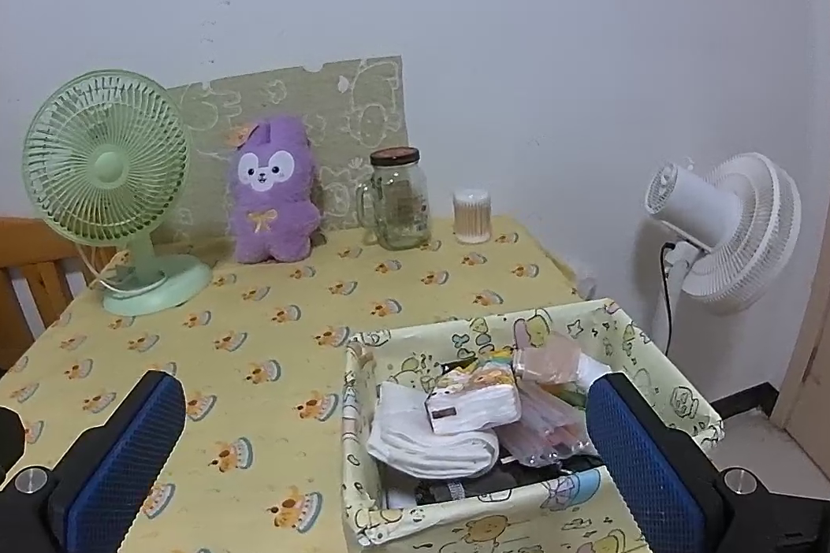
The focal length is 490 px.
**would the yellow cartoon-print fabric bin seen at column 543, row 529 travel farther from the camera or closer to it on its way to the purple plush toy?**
farther

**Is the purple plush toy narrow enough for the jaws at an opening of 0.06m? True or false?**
False

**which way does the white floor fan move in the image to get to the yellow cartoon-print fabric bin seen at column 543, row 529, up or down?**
down

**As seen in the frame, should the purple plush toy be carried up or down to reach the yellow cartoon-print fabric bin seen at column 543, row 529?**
down

